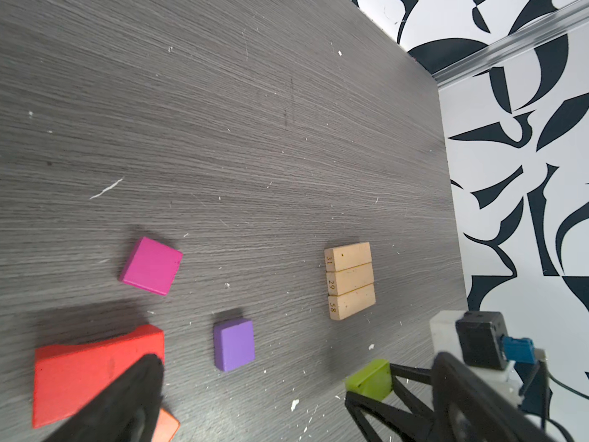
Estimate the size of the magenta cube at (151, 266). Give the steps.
Physical size: about 3.1 cm
Edges: (129, 257), (174, 276)
Size in the image = sqrt((174 - 129)^2 + (276 - 257)^2) = 49 px
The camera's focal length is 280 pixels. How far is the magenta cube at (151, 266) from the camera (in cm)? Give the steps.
Distance from the camera = focal length * physical size / size in the image = 280 * 3.1 / 49 = 17.7 cm
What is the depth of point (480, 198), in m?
0.670
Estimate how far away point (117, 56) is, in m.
0.208
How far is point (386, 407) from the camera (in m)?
0.223
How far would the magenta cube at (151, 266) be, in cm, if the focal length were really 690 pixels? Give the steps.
Distance from the camera = focal length * physical size / size in the image = 690 * 3.1 / 49 = 43.7 cm
